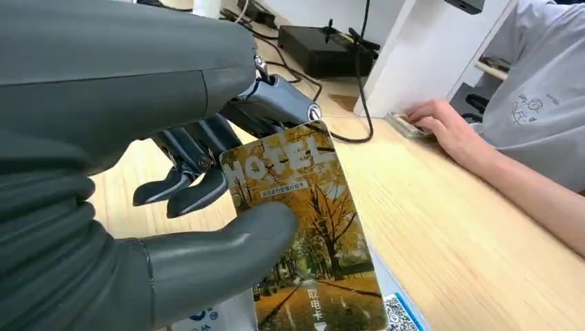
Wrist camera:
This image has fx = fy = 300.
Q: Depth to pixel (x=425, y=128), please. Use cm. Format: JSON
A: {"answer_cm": 45.5}
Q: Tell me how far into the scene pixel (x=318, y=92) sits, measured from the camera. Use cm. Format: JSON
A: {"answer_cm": 46.7}
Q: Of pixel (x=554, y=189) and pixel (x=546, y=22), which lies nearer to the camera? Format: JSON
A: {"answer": "pixel (x=554, y=189)"}
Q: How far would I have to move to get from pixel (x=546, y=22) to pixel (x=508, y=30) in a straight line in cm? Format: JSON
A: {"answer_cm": 5.3}
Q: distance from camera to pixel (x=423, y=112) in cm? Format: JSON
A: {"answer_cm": 46.0}
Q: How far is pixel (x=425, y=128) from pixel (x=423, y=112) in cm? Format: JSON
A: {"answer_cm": 2.6}
